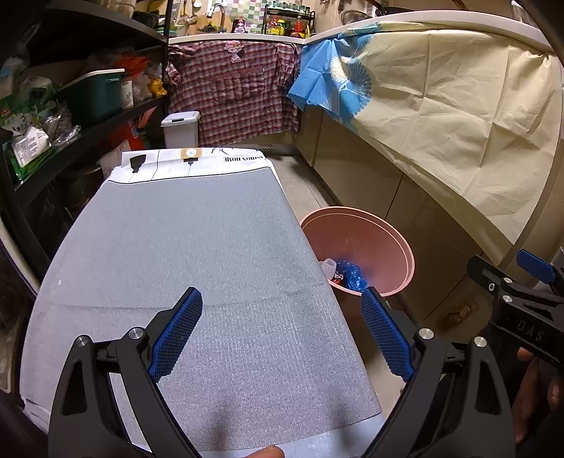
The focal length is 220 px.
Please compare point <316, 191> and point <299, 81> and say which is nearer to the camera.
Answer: Point <299, 81>
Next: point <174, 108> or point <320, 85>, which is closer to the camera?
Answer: Point <320, 85>
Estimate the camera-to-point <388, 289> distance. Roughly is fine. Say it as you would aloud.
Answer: Forty-two centimetres
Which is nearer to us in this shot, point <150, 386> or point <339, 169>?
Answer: Point <150, 386>
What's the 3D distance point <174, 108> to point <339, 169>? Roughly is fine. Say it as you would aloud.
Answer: One hundred centimetres
